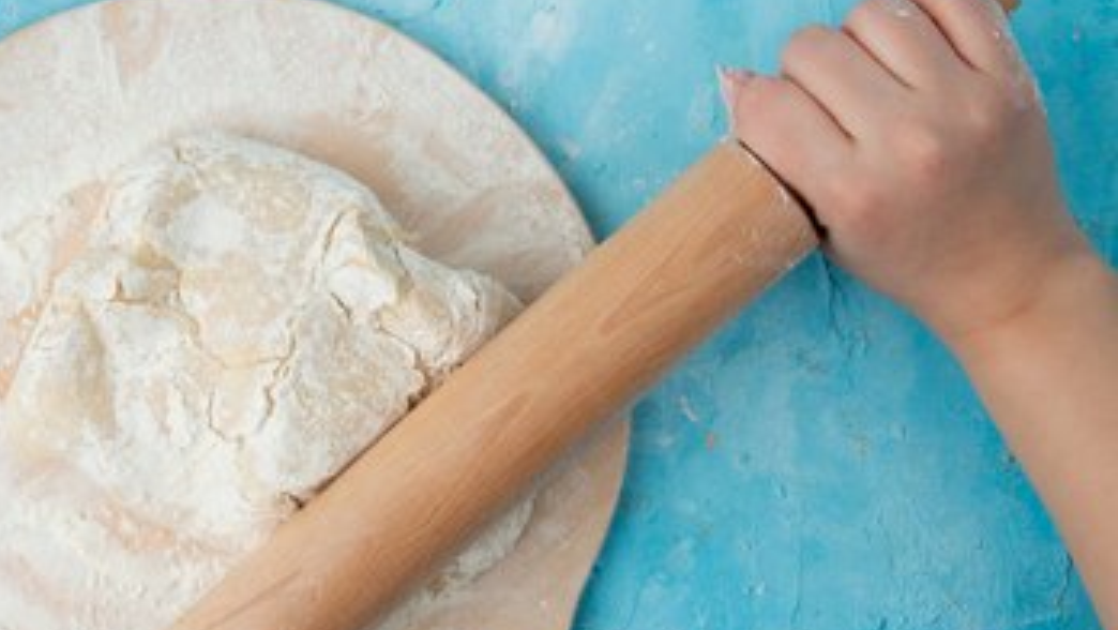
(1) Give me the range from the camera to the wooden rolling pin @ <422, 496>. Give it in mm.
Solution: 712 mm
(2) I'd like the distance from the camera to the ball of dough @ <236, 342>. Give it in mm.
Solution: 740 mm
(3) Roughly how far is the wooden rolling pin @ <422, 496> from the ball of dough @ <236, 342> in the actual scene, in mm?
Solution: 68 mm
